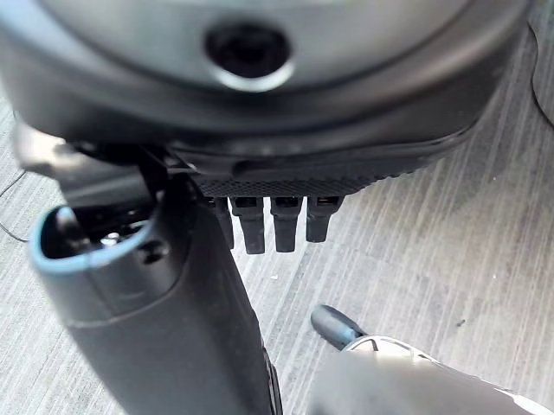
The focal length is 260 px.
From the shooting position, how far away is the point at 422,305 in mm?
543

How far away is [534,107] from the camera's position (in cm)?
67.2

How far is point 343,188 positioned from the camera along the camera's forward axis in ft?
0.303

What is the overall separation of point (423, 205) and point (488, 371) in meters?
0.354

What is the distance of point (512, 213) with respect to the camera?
595mm

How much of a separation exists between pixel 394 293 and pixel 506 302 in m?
0.236

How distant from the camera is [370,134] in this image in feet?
0.197

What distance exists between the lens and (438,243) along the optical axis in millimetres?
576

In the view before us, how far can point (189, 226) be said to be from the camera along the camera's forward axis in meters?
0.066

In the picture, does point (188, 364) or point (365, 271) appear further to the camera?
point (365, 271)

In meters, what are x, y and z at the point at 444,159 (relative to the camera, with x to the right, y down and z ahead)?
(0.411, -0.141, 0.635)

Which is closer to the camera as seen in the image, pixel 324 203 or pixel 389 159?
pixel 389 159

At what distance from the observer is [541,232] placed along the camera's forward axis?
0.583 m

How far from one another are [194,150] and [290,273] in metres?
0.530

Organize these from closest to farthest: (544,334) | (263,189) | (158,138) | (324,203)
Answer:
(158,138), (263,189), (324,203), (544,334)

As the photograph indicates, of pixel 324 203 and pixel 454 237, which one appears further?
pixel 454 237

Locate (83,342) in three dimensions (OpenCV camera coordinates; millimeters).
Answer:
(-41, 27, 55)

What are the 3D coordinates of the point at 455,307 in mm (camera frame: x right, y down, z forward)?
(373, 187, 541)

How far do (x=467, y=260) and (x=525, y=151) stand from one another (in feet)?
1.100

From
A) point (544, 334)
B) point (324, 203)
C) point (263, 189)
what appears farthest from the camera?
point (544, 334)

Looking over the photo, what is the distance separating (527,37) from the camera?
0.736 metres

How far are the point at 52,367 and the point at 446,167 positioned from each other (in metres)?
1.016

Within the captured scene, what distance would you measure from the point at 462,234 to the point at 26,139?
709mm
